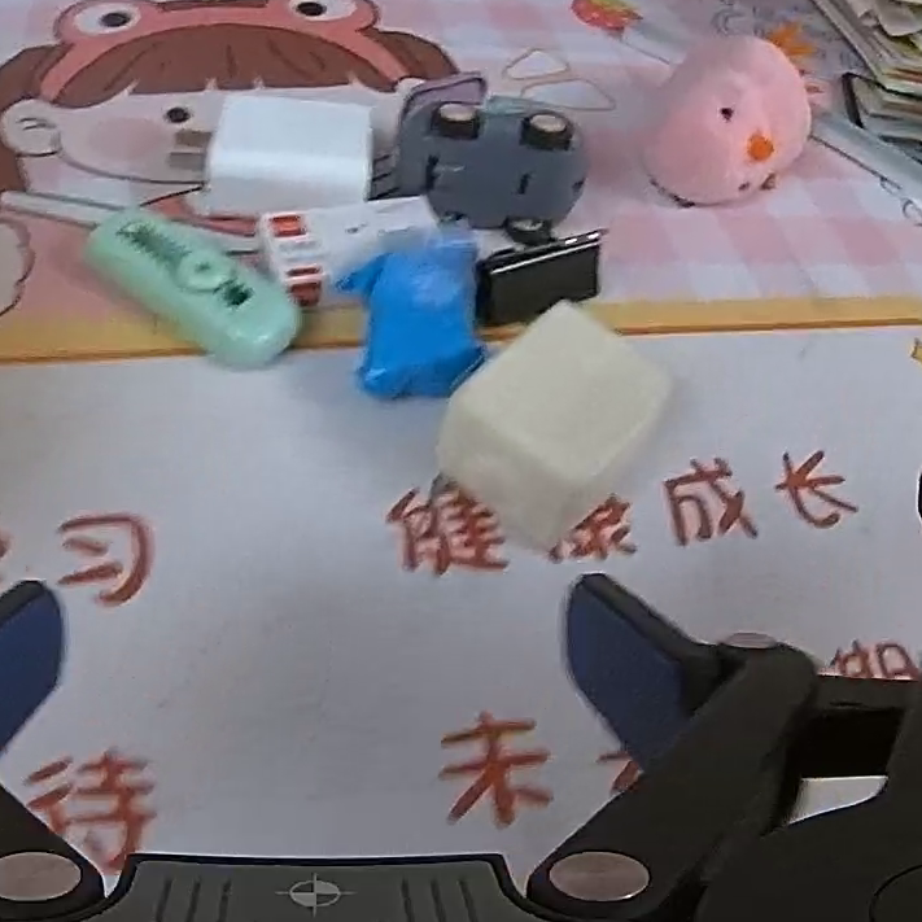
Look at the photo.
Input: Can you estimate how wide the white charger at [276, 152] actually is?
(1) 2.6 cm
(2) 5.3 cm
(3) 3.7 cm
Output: (2) 5.3 cm
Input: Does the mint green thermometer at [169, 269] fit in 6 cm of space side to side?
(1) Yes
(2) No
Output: (1) Yes
